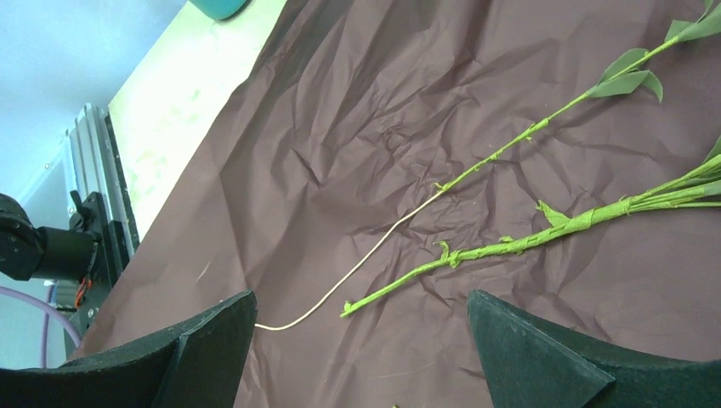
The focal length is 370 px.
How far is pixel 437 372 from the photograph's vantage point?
0.241m

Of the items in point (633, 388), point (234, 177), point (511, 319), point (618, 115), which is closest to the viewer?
point (633, 388)

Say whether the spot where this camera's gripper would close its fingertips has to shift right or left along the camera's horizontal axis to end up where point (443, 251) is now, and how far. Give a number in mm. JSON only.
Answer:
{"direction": "right", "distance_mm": 55}

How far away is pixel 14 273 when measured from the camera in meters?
0.410

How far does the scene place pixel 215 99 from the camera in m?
0.453

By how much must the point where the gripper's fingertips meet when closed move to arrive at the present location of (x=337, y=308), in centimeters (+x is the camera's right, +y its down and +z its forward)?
(-2.1, 4.3, 14.3)

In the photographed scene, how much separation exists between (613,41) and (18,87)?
76.6 cm

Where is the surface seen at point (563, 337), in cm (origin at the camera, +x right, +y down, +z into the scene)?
(4.8, 3.1, 8.9)

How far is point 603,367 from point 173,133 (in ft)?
1.721

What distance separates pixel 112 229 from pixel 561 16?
0.555 metres

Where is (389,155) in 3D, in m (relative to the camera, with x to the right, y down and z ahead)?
(0.018, -0.042, 0.296)

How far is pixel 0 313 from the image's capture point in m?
0.584

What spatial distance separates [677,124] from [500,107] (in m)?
0.102

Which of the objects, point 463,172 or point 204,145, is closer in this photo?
point 463,172

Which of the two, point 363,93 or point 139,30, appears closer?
point 363,93

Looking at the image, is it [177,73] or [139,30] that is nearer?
[177,73]

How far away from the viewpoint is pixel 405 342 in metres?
0.256

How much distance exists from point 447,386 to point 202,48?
506 millimetres

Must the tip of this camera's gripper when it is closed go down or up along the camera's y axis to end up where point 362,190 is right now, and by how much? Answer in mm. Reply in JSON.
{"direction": "up", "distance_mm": 50}

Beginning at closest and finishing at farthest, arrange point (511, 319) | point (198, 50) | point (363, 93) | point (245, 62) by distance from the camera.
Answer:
point (511, 319), point (363, 93), point (245, 62), point (198, 50)

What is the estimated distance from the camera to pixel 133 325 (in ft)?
1.196

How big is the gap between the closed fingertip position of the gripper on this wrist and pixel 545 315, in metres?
0.133

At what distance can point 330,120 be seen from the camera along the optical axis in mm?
334

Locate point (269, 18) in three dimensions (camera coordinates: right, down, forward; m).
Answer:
(-0.116, -0.226, 0.436)

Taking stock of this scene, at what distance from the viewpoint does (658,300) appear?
19.4cm

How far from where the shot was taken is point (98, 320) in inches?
14.61

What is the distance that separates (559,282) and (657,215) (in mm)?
64
